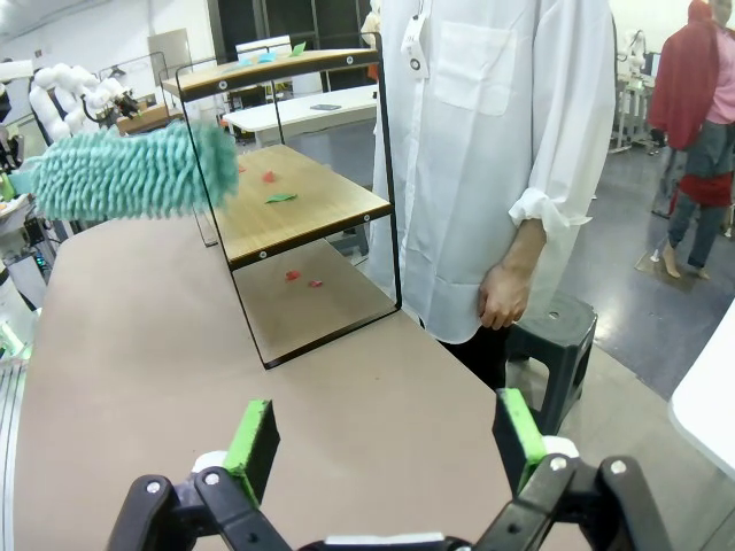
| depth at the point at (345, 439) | 16.2 in |
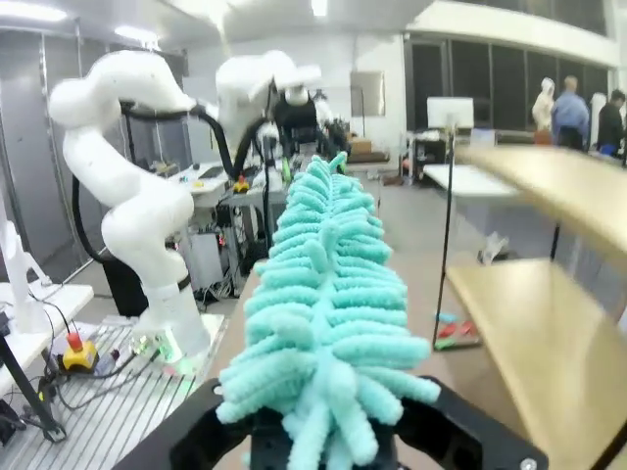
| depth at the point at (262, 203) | 86.7 in |
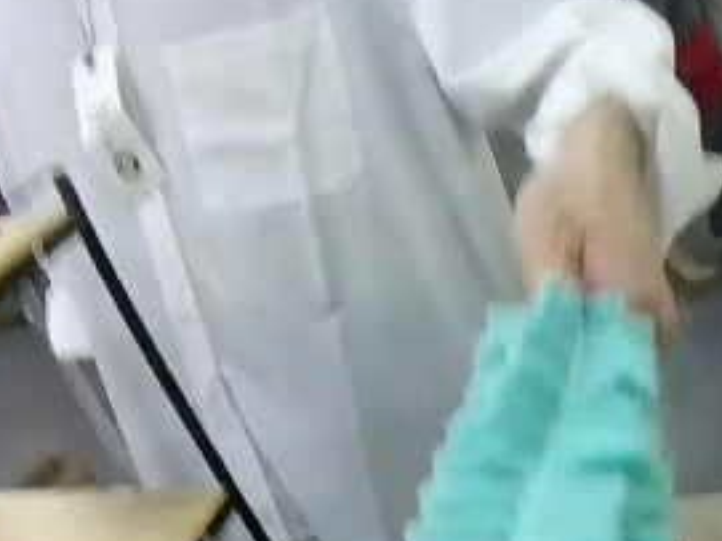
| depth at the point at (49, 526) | 22.8 in |
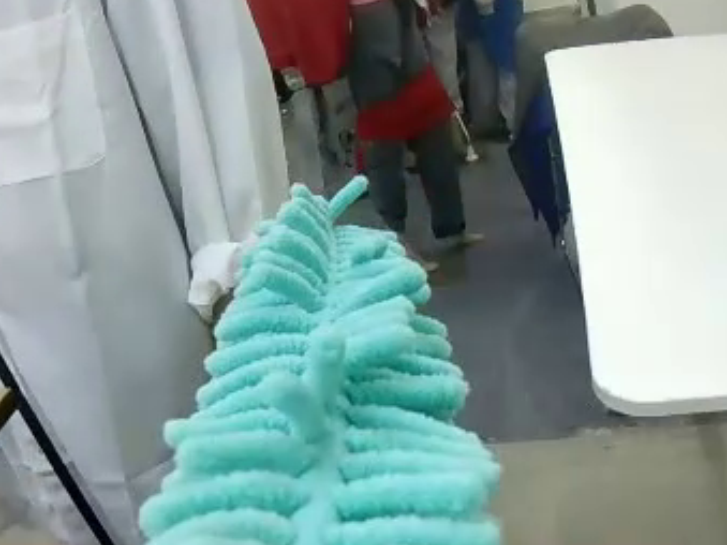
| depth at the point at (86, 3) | 21.5 in |
